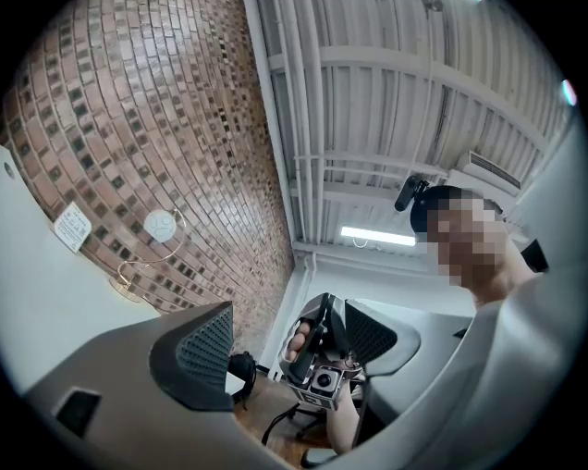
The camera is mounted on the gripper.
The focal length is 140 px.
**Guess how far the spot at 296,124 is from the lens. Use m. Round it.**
1.27 metres

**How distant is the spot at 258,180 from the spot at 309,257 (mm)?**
2088 millimetres

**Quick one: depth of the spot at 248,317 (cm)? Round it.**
158 centimetres

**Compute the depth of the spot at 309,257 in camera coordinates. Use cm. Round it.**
299 centimetres

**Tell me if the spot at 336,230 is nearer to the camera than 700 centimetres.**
Yes

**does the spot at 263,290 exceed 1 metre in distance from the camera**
Yes

